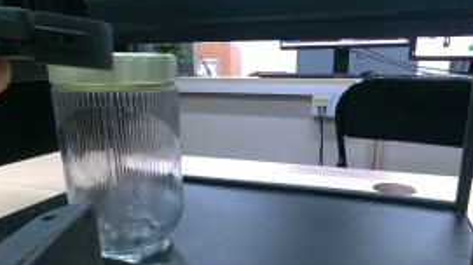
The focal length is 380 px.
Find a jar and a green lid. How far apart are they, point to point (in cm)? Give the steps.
Jar: pixel (116, 107), depth ~ 22.1 cm
Green lid: pixel (138, 68), depth ~ 22.4 cm
Difference in the image plane ~ 2.6 cm
Depth difference = 22.4 - 22.1 = 0.3 cm
Total distance = sqrt(difference in the image plane**2 + depth difference**2) = sqrt(2.6**2 + 0.3**2) = 2.6 cm
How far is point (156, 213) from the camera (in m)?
0.253
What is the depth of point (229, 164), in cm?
55.5
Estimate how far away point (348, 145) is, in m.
1.570
